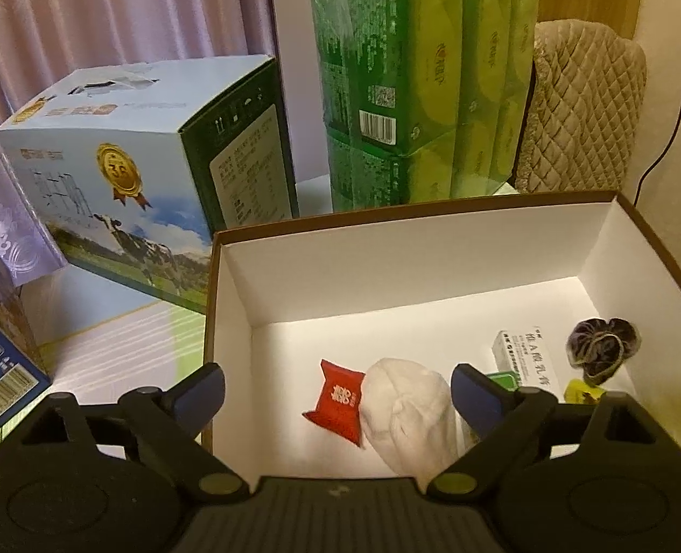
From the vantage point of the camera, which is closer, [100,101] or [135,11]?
[100,101]

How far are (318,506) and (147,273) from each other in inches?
13.54

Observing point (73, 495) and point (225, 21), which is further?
point (225, 21)

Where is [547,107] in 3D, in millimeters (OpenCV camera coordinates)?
(307, -249, 499)

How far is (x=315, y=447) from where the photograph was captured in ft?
0.94

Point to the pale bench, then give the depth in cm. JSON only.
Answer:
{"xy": [123, 329], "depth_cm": 36.0}

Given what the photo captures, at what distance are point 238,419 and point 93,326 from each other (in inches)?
8.85

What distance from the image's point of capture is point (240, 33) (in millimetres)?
994

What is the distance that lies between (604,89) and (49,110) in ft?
2.59

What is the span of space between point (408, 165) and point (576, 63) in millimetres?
418

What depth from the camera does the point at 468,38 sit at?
26.9cm

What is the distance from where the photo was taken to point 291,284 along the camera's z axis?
320mm

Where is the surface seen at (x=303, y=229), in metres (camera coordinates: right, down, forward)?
(-0.026, -0.033, 0.280)

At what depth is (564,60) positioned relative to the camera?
1.506ft

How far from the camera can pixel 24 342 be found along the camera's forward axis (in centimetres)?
30.5

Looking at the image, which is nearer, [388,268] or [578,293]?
[388,268]

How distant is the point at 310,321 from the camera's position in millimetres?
359

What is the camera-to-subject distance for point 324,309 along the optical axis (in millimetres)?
350
